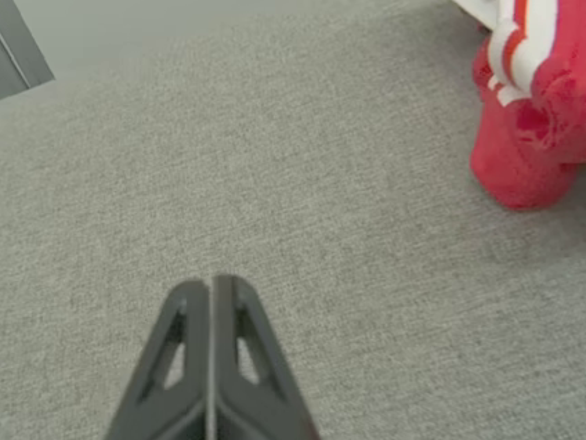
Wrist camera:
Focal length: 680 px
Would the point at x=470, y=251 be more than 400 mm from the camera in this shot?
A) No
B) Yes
A) No
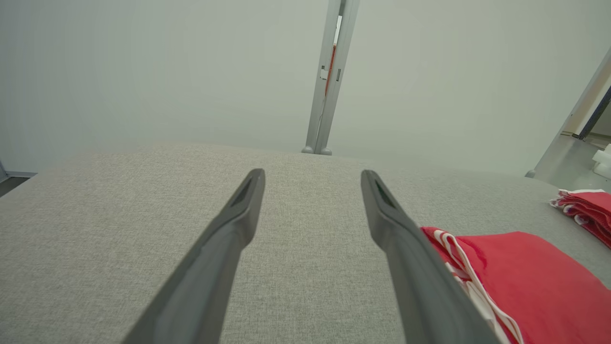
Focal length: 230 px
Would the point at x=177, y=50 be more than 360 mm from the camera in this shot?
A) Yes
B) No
A) Yes
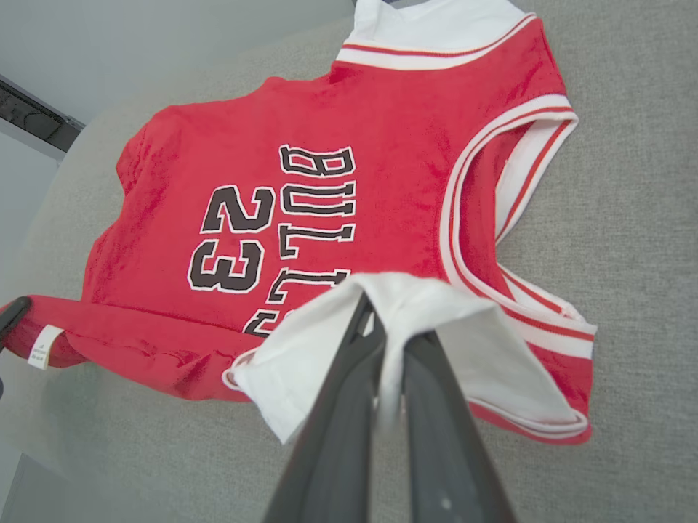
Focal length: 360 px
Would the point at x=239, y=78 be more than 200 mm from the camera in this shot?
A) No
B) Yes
B) Yes
